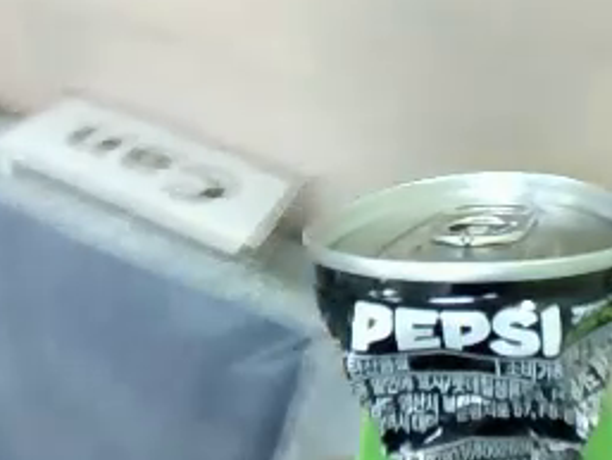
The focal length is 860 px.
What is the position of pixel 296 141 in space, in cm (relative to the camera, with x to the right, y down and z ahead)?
(-0.5, -3.8, 37.4)

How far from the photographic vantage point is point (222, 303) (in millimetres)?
378

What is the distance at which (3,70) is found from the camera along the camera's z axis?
0.392 m

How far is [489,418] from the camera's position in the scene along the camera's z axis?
0.116m

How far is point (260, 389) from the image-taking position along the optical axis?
0.381 metres

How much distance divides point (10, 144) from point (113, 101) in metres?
0.072

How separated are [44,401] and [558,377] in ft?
1.111

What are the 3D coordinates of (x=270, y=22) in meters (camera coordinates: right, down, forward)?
(-0.017, -0.090, 0.369)

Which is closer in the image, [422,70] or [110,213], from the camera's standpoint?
[110,213]

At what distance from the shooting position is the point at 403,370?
0.387ft

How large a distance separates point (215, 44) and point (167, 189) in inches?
3.15

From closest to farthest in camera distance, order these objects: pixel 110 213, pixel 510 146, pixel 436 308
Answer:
pixel 436 308
pixel 110 213
pixel 510 146

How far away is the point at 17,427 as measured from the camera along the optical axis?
16.11 inches

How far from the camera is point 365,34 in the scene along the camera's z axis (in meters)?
0.363

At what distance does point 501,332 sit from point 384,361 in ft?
0.055

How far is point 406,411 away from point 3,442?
348 millimetres

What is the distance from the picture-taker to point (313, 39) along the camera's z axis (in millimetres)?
367

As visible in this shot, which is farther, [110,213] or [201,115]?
[201,115]

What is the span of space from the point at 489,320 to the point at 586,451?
27mm

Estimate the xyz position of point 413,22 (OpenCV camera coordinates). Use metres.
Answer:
(0.045, -0.089, 0.360)

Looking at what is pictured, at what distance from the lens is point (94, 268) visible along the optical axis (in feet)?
1.273

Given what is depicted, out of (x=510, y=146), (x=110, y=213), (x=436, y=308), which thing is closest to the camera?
(x=436, y=308)
